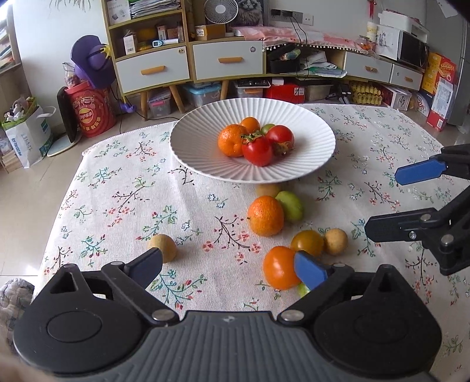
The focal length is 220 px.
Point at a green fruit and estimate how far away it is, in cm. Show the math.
Pixel: (290, 206)
Endpoints: (283, 190), (298, 221)
Size in pixels = √((298 - 283)² + (221 - 190)²) = 34 px
True size ≈ 3.2 cm
Depth = focal length · true size / size in pixels = 220 · 3.2 / 34 = 20.7 cm
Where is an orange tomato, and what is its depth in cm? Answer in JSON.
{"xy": [279, 267], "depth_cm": 15.5}
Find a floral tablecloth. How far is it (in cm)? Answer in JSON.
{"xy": [123, 206], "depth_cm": 24.1}
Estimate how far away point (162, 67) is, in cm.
88.5
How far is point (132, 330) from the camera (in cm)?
4.7
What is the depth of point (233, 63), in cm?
95.0
